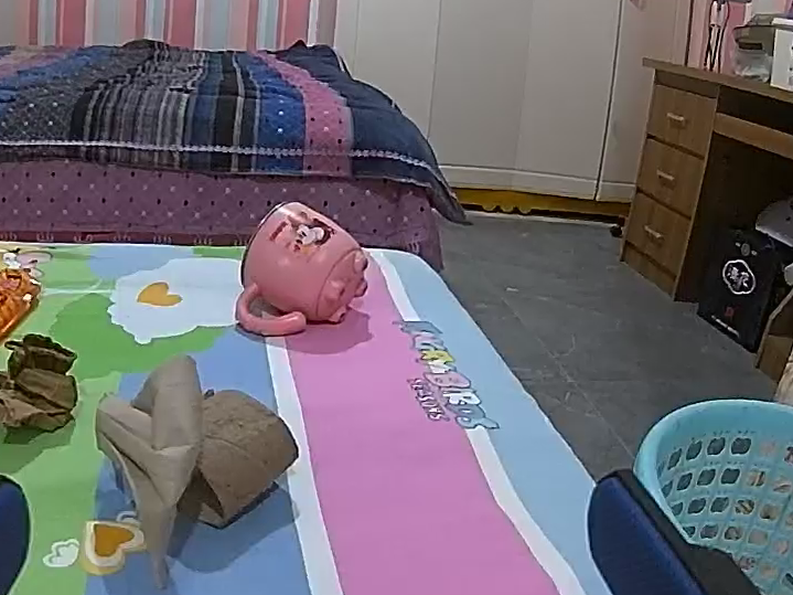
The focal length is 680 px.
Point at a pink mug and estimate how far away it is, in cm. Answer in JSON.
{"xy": [304, 266], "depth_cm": 47.6}
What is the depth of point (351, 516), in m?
0.312
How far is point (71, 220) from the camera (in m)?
1.221
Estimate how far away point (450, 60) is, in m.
2.536
